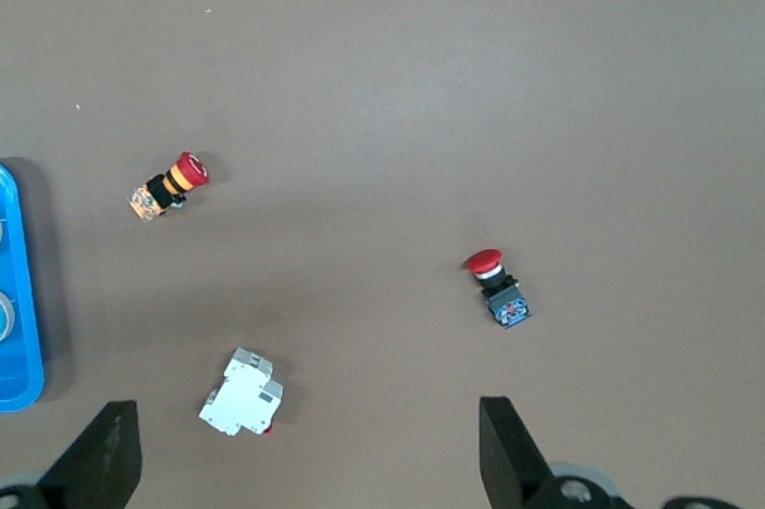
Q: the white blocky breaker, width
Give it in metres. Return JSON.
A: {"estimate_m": 0.063}
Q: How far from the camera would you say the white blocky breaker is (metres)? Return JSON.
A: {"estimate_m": 0.595}
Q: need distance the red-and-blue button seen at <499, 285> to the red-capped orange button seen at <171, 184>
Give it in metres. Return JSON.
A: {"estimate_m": 0.351}
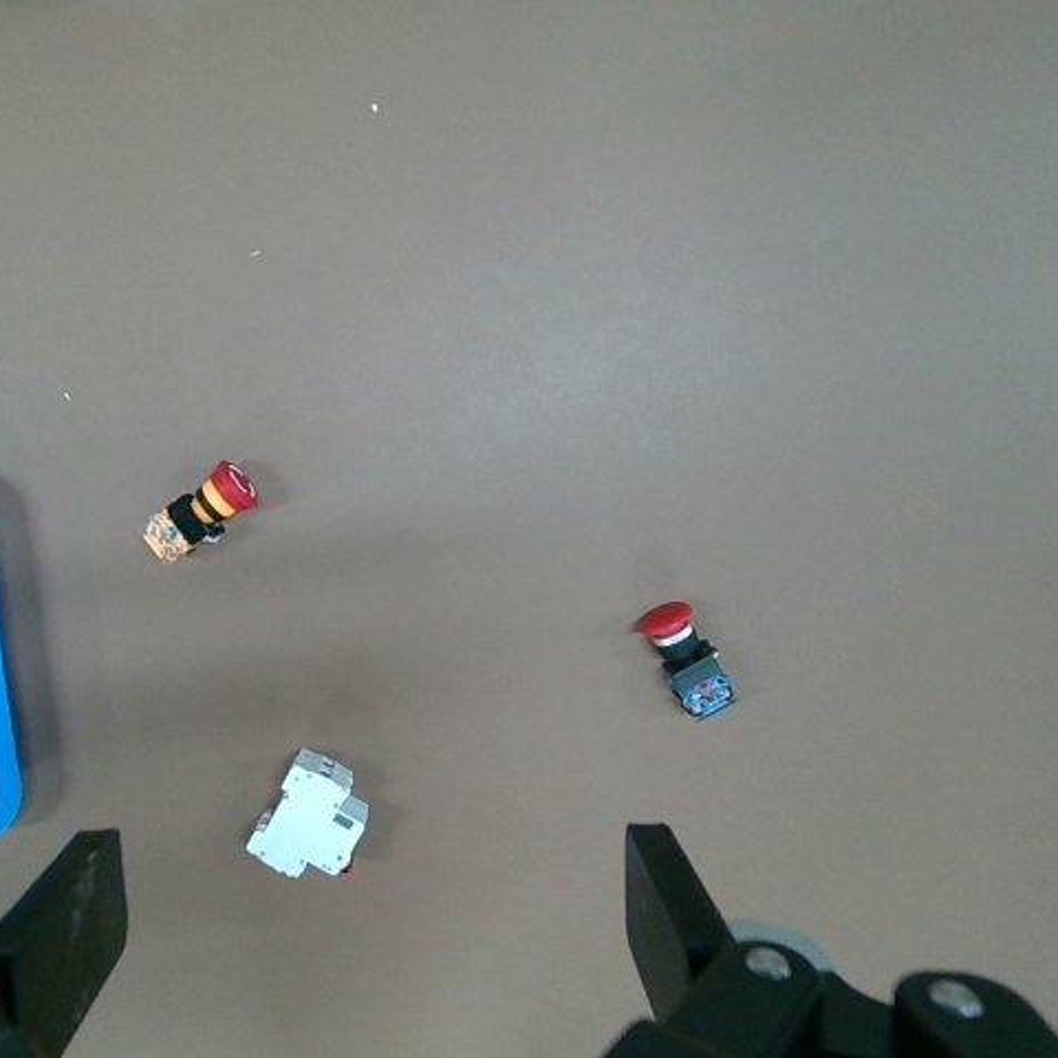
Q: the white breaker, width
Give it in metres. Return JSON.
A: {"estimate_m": 0.062}
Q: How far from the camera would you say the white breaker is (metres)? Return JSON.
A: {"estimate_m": 0.598}
